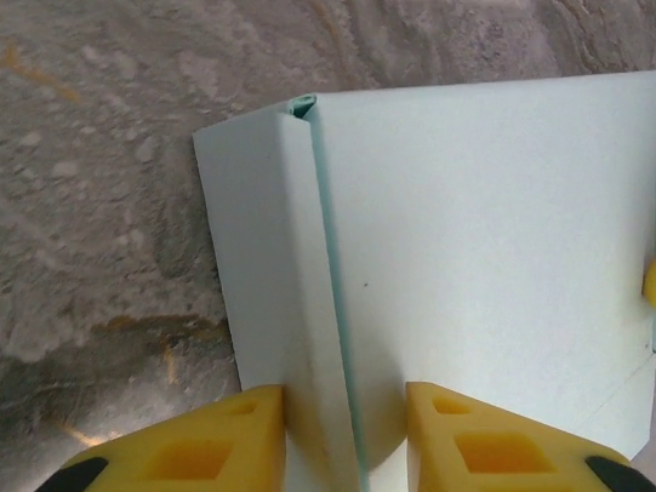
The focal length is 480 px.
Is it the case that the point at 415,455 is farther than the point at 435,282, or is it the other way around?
the point at 435,282

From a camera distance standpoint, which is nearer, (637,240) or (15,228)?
(15,228)

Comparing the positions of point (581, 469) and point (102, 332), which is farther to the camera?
point (102, 332)

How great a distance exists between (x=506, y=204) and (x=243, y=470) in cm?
8.0

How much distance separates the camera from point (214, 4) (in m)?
0.104

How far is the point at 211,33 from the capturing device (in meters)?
0.105

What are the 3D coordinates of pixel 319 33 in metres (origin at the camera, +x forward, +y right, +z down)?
(0.121, -0.002, -0.055)

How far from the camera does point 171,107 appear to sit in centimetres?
10.1

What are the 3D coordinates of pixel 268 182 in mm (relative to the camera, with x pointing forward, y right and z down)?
(81, -10, -11)

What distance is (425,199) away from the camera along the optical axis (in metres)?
0.092

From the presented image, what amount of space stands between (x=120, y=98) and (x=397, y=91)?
0.181 feet

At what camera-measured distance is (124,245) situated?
99mm

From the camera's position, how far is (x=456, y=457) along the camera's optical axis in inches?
2.52

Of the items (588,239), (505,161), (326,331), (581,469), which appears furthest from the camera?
(588,239)

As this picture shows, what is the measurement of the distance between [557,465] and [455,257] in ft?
0.152

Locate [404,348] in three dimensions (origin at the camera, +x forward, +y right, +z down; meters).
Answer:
(0.093, 0.015, 0.020)

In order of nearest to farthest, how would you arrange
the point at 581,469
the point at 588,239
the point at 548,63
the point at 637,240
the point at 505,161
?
1. the point at 581,469
2. the point at 505,161
3. the point at 588,239
4. the point at 637,240
5. the point at 548,63

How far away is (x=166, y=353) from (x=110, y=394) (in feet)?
0.045

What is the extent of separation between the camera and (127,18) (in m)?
0.094

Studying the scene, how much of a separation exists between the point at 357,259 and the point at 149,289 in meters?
0.048

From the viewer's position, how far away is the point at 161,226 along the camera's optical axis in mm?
103

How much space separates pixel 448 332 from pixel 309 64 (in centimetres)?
7.4

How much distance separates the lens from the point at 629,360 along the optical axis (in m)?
0.163
